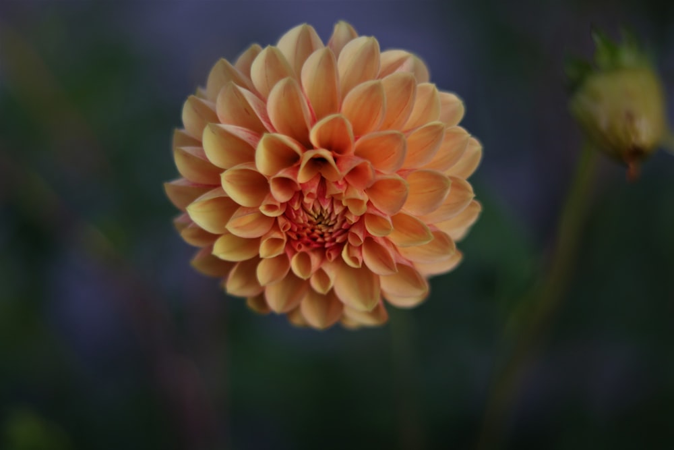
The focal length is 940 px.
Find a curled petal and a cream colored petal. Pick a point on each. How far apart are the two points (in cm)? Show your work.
Curled petal: pixel (358, 63), depth ≈ 30.8 cm
Cream colored petal: pixel (321, 83), depth ≈ 30.5 cm
Offset in the image plane ≈ 1.4 cm
Depth offset = 30.8 - 30.5 = 0.3 cm
Distance = √(offset in the image plane² + depth offset²) = √(1.4² + 0.3²) = 1.4 cm
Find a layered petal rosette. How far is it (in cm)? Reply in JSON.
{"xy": [324, 179], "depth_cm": 31.8}
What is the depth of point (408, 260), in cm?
32.4
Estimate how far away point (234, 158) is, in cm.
30.9
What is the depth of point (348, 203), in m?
0.312
